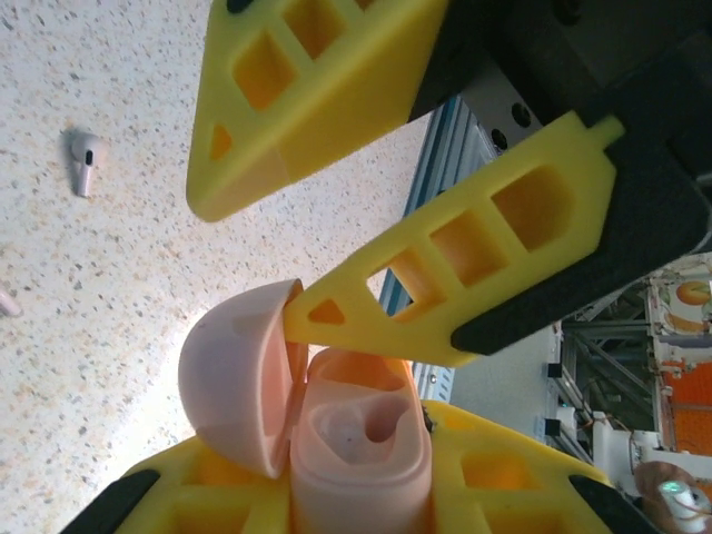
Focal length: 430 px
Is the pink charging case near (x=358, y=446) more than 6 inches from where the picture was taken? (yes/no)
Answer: No.
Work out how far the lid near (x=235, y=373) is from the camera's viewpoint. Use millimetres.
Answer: Around 56 millimetres.
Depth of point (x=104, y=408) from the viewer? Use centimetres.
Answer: Somewhere near 21.9 centimetres.
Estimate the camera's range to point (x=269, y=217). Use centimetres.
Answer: Somewhere near 32.3 centimetres.
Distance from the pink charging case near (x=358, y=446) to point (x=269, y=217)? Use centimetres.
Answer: I'd say 27.3 centimetres.
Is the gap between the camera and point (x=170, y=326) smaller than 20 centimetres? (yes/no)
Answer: No.
